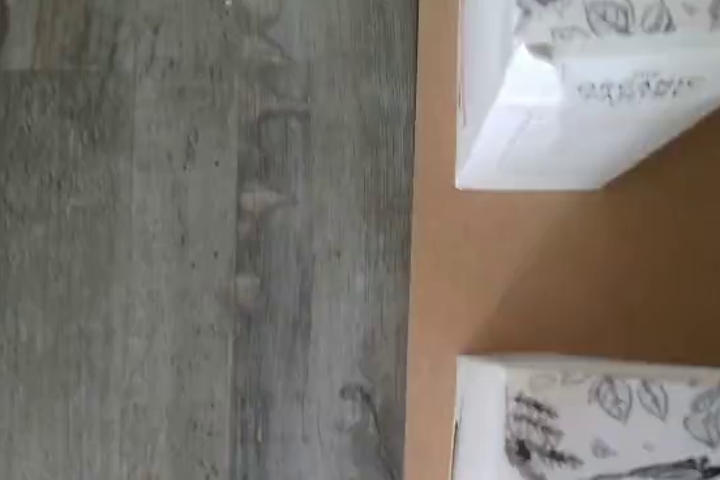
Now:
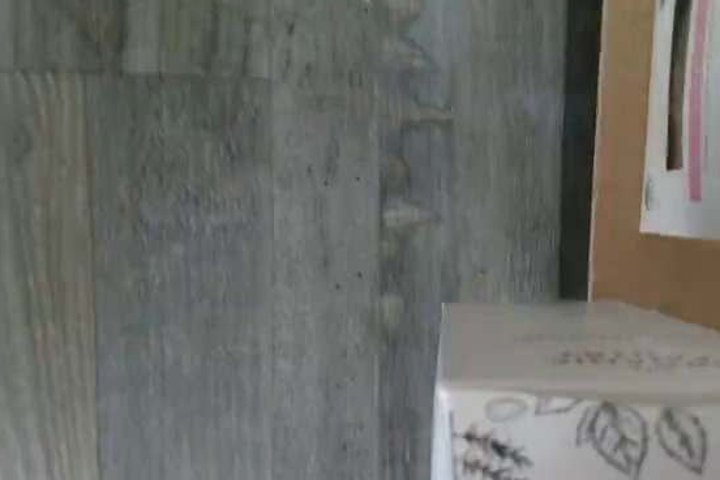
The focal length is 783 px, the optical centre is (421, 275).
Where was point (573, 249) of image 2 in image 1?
hidden
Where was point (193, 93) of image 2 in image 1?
[63, 84]
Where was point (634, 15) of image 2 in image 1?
out of view
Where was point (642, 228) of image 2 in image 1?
[455, 181]
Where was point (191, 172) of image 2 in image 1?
[56, 156]
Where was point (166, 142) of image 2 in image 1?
[35, 128]
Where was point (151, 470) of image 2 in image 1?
[0, 447]
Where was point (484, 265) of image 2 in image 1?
[338, 246]
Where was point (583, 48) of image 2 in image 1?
hidden
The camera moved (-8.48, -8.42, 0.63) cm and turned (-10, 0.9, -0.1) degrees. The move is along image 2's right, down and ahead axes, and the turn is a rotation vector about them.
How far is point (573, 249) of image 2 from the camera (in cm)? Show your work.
Same point in image 1: hidden, so can't triangulate
Depth by eye ≈ 41.2 cm
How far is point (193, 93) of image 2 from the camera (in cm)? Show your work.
Same point in image 1: (63, 84)
Lens distortion: small
Corrected for the turn = (63, 84) rotated by (10, -0.9, 0.1) degrees = (26, -72)
Parallax in x = 26 - 193 = -167 px
Pixels from centre = 26 - 421 = -395 px
Depth = (focal length * move right - pixels from centre * move ahead) / parallax = (783 * (-8.48) - (-395) * 0.63) / (-167) = (-6639.84 - (-248.85)) / (-167) = -6390.99 / (-167) = 38.3 cm
